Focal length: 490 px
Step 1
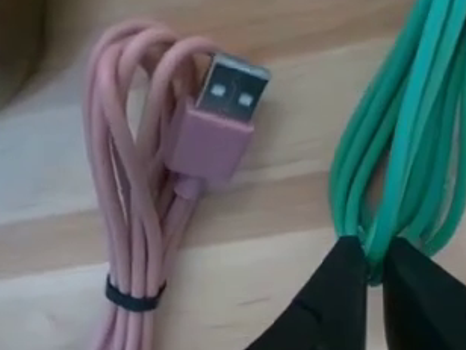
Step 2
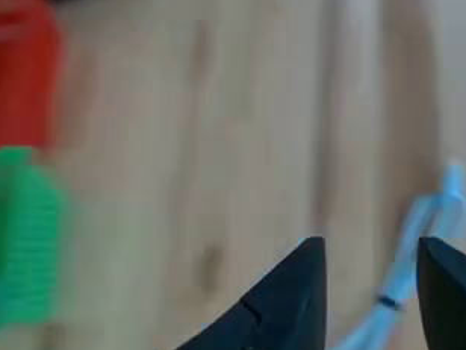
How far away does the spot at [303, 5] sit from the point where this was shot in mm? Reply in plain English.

Seen from the camera, the spot at [303, 5] lies at a depth of 387mm.

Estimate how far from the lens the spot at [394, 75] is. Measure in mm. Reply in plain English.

The distance from the camera to the spot at [394, 75] is 337mm.

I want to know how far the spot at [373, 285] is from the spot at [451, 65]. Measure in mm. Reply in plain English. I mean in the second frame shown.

The spot at [373, 285] and the spot at [451, 65] are 164mm apart.

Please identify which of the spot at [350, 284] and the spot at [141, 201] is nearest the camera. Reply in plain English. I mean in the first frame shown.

Weighing the spot at [350, 284] against the spot at [141, 201] for camera distance, the nearer is the spot at [350, 284].

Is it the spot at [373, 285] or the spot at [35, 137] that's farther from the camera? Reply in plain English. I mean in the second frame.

Between the spot at [35, 137] and the spot at [373, 285], the one that lies farther from the camera is the spot at [35, 137].

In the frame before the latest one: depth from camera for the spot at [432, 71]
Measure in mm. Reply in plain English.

In camera coordinates, the spot at [432, 71] has a depth of 98mm.

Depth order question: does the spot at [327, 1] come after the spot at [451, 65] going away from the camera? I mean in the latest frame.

yes

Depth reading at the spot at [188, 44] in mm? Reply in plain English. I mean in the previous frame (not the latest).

From where the picture was taken, the spot at [188, 44] is about 102mm away.

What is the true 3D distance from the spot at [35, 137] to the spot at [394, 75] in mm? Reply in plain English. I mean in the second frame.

Going straight from the spot at [35, 137] to the spot at [394, 75] covers 269mm.

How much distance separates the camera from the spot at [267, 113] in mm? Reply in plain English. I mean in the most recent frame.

Measured from the camera, the spot at [267, 113] is 361mm away.

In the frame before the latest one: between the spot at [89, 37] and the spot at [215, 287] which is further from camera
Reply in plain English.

Looking at the spot at [89, 37] and the spot at [215, 287], the one further back is the spot at [215, 287].

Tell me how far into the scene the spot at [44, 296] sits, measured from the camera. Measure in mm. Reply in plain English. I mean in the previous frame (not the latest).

The range from the camera to the spot at [44, 296] is 159mm.

